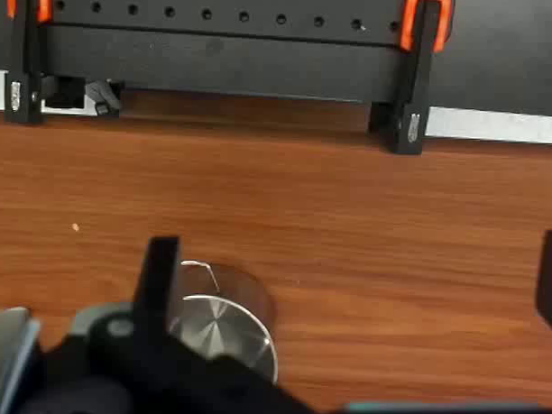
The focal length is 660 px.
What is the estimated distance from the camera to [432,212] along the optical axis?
463 mm

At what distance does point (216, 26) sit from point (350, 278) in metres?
0.199

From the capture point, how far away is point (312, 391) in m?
0.507

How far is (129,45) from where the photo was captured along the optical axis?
0.437 m

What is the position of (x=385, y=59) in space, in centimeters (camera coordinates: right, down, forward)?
(7.2, -9.7, 43.5)

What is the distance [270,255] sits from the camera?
475 millimetres

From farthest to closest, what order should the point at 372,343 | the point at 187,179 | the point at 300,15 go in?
the point at 372,343
the point at 187,179
the point at 300,15

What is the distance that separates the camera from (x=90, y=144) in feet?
1.491

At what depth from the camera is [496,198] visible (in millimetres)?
459

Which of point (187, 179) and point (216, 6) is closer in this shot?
point (216, 6)

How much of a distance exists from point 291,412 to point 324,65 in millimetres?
371

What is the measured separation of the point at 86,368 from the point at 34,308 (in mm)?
410

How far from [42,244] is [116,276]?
0.191ft

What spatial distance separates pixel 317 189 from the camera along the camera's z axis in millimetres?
460

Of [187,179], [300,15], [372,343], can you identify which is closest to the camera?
[300,15]

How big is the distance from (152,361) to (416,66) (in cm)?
35.0

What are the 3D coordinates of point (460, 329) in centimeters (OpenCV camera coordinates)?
(13.3, 8.9, 48.9)

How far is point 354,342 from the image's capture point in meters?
0.494

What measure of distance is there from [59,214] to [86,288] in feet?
0.193

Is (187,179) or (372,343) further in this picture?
(372,343)

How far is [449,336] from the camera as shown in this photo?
19.31 inches

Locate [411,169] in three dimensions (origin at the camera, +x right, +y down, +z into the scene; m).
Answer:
(0.092, -0.026, 0.455)
